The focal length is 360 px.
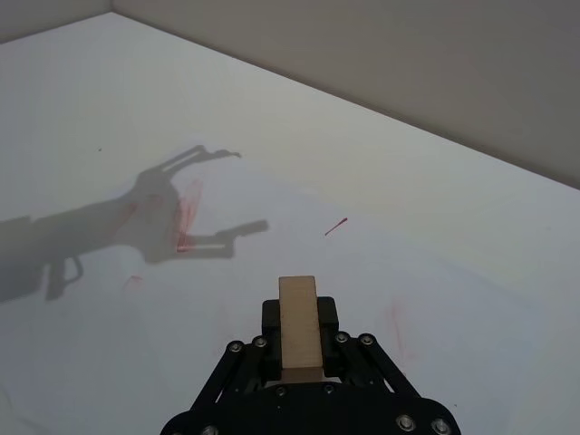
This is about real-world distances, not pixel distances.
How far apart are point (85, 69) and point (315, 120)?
0.268 metres

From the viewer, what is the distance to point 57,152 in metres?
0.302

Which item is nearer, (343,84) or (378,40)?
(378,40)

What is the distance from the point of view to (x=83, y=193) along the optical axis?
0.885 ft

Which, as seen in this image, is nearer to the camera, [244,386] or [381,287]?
[244,386]

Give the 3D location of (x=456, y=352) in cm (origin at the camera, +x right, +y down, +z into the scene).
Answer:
(8.7, 7.1, 18.6)

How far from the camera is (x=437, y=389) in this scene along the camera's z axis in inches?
6.91

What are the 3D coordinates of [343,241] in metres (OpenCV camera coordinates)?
(0.034, 0.016, 0.231)

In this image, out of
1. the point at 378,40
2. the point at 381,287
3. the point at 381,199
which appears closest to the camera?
the point at 381,287

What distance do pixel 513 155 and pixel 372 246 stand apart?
0.482 ft

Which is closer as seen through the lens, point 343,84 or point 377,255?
point 377,255

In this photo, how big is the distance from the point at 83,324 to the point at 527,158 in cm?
32.6

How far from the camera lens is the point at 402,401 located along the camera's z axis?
103 millimetres

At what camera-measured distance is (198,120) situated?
316mm

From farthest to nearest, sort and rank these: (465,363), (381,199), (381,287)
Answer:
1. (381,199)
2. (381,287)
3. (465,363)

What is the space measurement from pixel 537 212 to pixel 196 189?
242 millimetres

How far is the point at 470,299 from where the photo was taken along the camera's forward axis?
0.204 meters

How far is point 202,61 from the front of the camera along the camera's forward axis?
38.0 centimetres

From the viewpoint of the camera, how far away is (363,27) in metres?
0.295

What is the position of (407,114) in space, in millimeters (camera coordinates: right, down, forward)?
(102, -91, 314)

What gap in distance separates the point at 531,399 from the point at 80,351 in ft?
0.771

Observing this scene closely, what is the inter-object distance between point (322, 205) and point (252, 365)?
14.0cm

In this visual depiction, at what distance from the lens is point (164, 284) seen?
0.217m
